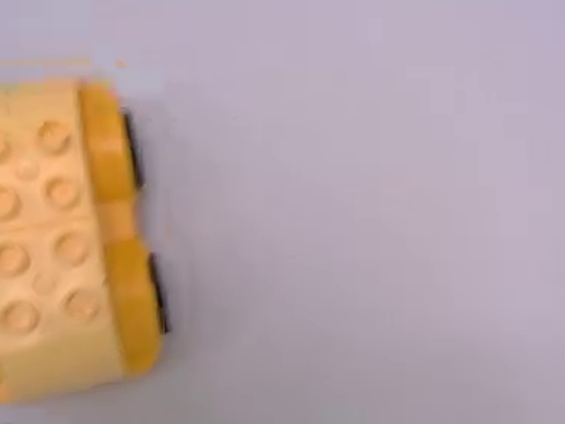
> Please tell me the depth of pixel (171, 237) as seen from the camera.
Pixel (171, 237) sits about 21.0 centimeters away.
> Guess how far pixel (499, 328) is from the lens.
Roughly 22.9 centimeters.
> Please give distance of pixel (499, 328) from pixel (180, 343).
They're about 12.4 centimeters apart.
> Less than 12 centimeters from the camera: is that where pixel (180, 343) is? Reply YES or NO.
NO
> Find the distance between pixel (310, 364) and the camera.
It's about 21.2 centimeters away.
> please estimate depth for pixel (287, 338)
21.2 centimeters or so.
